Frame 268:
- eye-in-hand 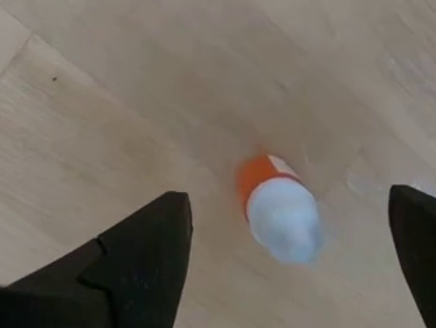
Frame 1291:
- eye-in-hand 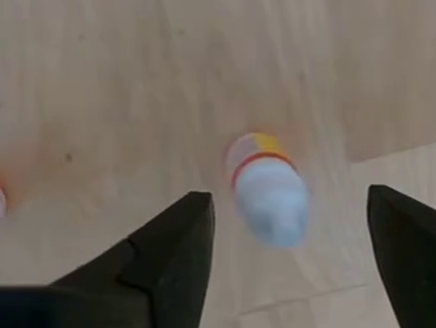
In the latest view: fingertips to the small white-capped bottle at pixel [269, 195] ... left: 0.006 metres / up: 0.008 metres / back: 0.011 metres
